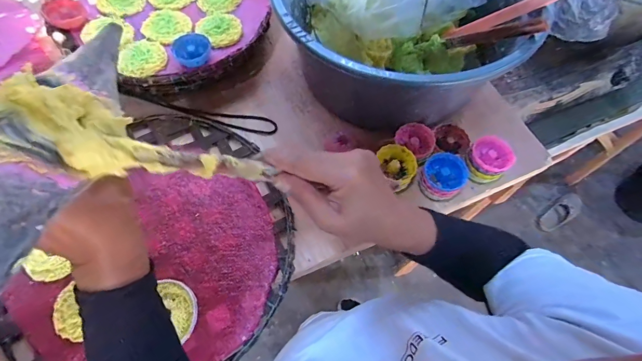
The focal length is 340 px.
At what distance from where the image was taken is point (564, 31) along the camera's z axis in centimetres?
52.1

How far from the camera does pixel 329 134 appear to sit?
579mm

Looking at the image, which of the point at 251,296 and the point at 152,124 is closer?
the point at 251,296

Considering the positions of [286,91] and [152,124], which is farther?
[286,91]

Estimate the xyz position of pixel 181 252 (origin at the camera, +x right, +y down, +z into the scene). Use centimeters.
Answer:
(-19.7, 10.2, 48.3)

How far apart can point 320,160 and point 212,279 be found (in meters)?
0.288

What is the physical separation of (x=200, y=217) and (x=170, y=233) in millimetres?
47

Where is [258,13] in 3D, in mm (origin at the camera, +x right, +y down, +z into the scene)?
(-113, -300, 617)

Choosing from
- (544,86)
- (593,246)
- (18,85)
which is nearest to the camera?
(18,85)

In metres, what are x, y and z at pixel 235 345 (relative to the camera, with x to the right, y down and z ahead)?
(-0.107, 0.207, 0.429)

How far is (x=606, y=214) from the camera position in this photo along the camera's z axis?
148.6cm

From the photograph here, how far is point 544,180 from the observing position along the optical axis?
5.033 ft

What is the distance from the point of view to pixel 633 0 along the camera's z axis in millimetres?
761

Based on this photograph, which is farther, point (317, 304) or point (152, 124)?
point (317, 304)

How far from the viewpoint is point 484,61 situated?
0.630 metres

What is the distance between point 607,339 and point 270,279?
0.356m

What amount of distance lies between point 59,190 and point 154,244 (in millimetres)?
331

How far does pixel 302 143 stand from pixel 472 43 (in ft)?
1.060

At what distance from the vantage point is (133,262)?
0.856ft

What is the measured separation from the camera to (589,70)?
36.78 inches

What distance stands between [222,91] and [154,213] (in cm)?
24.7

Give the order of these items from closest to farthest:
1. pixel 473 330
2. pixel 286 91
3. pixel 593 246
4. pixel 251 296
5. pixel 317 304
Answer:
pixel 473 330 < pixel 251 296 < pixel 286 91 < pixel 317 304 < pixel 593 246

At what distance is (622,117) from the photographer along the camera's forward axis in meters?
1.060
